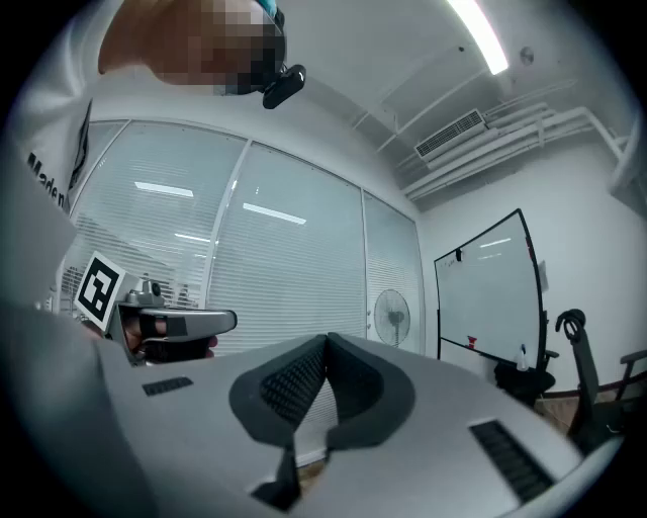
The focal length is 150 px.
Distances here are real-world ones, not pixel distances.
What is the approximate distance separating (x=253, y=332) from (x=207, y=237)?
558 millimetres

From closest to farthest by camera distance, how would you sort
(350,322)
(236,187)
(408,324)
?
(236,187) → (350,322) → (408,324)

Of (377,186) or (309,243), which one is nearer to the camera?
(309,243)

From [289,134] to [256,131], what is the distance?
29.0cm

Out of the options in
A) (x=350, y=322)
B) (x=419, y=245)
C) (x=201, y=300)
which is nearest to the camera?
(x=201, y=300)

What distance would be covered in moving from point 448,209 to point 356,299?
1800 mm

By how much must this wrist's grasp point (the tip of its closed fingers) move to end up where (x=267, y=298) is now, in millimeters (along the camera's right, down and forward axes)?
(-320, 168, 694)

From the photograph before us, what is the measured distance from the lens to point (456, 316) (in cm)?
108.0

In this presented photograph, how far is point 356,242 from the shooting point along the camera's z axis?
1.228 metres

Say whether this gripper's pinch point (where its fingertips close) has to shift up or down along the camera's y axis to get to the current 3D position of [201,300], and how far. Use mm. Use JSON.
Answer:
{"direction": "down", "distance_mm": 152}

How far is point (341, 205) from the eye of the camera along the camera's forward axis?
4.009 feet

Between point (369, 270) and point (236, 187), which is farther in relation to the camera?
point (369, 270)

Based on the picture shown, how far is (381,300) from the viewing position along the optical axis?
4.108 feet

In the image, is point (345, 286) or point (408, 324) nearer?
point (345, 286)

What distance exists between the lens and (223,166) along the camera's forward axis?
0.754m

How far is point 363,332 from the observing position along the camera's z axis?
1095 mm

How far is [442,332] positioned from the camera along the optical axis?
1.279 m

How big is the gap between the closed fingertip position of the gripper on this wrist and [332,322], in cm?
95.6

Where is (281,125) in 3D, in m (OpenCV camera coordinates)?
(-0.388, -1.163, 1.043)

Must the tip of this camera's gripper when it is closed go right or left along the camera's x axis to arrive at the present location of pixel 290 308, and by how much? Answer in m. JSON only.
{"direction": "left", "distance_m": 0.202}

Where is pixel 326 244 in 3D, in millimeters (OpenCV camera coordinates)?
(0, -107, 1073)

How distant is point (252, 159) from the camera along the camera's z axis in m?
0.876

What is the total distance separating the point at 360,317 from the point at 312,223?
78.7 cm

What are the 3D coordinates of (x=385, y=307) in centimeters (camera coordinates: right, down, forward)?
(53.1, 42.5, 126.8)

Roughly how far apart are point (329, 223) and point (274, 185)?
1.548 feet

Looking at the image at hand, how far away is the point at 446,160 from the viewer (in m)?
1.258

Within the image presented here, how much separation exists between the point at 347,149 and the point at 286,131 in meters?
0.674
